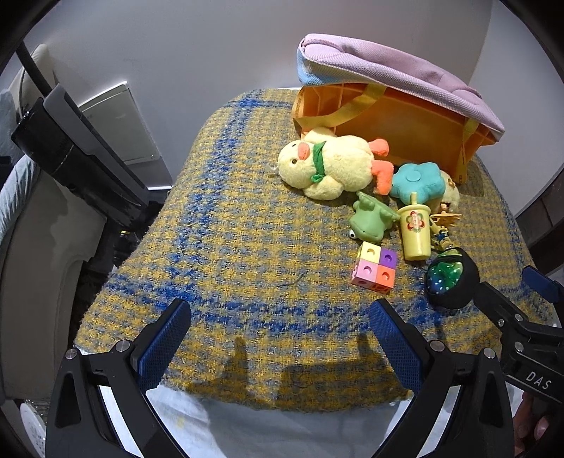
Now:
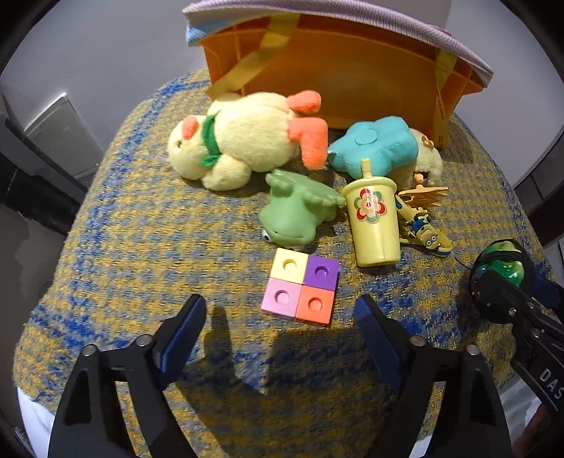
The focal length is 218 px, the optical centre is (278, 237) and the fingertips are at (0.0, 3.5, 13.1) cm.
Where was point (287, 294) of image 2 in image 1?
[370, 269]
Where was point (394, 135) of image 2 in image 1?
[431, 178]
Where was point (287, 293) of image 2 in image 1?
[370, 268]
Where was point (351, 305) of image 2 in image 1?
[400, 283]
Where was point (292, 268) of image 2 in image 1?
[371, 254]
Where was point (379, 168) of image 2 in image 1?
[421, 198]
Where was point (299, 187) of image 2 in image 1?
[377, 206]
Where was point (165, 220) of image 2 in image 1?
[275, 215]
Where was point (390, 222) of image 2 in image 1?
[426, 233]
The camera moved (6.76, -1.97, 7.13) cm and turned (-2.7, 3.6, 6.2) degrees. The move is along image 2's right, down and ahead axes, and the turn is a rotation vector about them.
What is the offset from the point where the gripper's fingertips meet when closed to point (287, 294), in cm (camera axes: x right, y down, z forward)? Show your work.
In image 1: (370, 269)
Lens distortion: too large to triangulate
Depth ~ 11.5 cm
Right of the camera = (x - centre x) * depth / focal length = (287 - 278) * 11.5 / 218 = 0.5 cm
Down from the camera = (y - centre y) * depth / focal length = (294 - 237) * 11.5 / 218 = 3.0 cm
Offset = (right, down, depth) - fingertips = (0.5, 3.0, 11.5) - (0.0, 3.5, 13.1) = (0.5, -0.5, -1.6) cm
Is that point where the fingertips would close? yes
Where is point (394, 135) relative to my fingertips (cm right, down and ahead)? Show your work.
In image 1: (431, 178)
Lens distortion: too large to triangulate
Depth ~ 13.6 cm
Right of the camera ~ 8.8 cm
Down from the camera ~ -7.8 cm
Offset = (right, down, depth) - fingertips = (8.8, -7.8, 13.6) - (0.0, 3.5, 13.1) = (8.8, -11.3, 0.5) cm
Is that point where the fingertips would close? no
